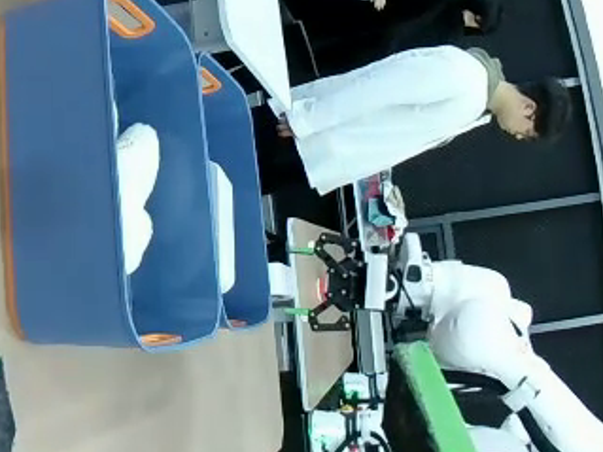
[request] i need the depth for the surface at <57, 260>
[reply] 43.7 cm, roughly.
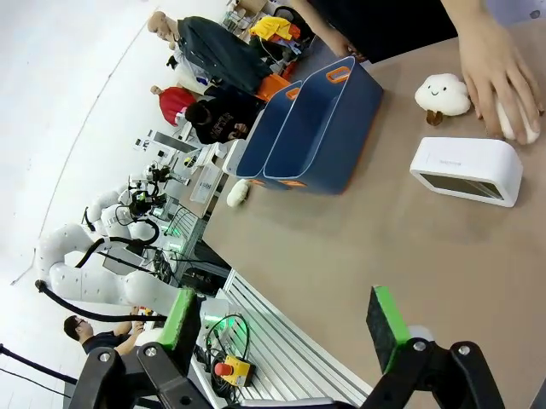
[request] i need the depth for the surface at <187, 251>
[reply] 234.5 cm, roughly.
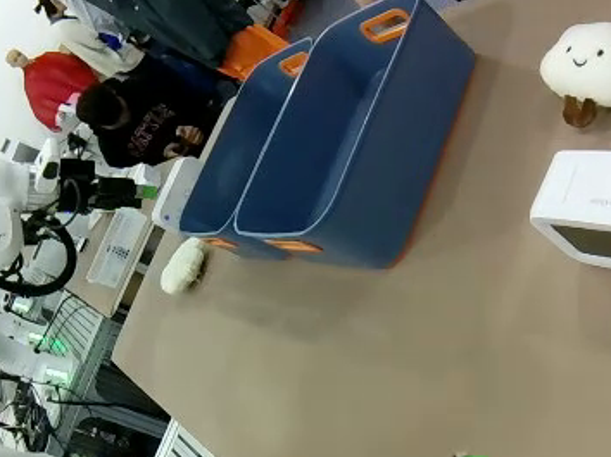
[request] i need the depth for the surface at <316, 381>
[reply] 59.6 cm, roughly.
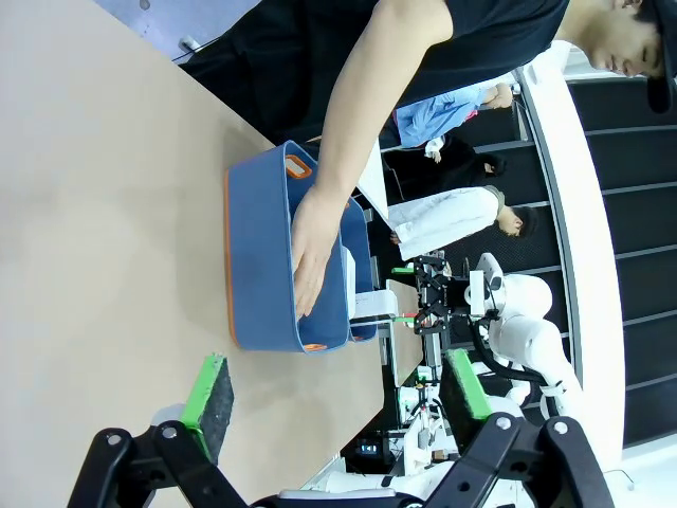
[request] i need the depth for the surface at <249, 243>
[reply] 47.4 cm, roughly.
